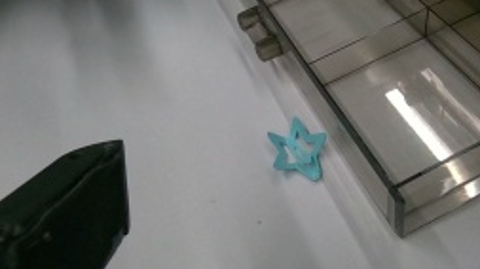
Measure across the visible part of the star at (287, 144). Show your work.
Actual size ≈ 2.2 cm
Edges: (268, 138), (317, 153)
Apparent size = sqrt((317 - 268)^2 + (153 - 138)^2) = 51 px
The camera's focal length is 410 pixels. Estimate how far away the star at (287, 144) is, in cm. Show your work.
Depth = focal length * actual size / apparent size = 410 * 2.2 / 51 = 17.7 cm
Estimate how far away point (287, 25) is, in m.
0.224
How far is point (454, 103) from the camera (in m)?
0.175
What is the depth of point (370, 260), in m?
0.145
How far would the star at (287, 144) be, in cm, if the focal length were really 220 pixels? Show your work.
Depth = focal length * actual size / apparent size = 220 * 2.2 / 51 = 9.5 cm
